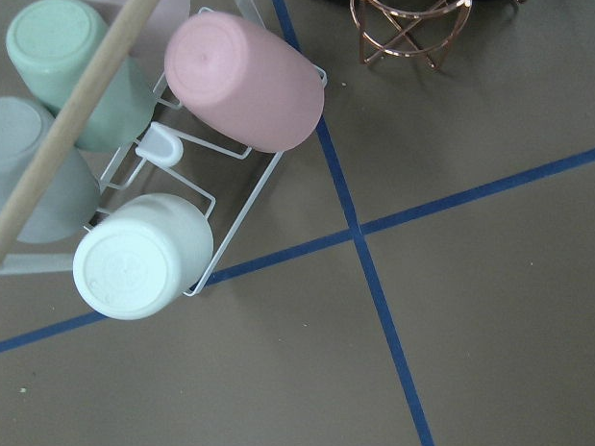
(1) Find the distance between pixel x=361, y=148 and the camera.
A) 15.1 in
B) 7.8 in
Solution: A
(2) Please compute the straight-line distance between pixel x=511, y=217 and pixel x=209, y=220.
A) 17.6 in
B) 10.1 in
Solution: B
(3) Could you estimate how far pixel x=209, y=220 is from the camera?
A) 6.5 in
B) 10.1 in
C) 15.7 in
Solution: C
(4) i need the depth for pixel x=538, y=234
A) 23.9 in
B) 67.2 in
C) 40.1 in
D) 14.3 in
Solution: D
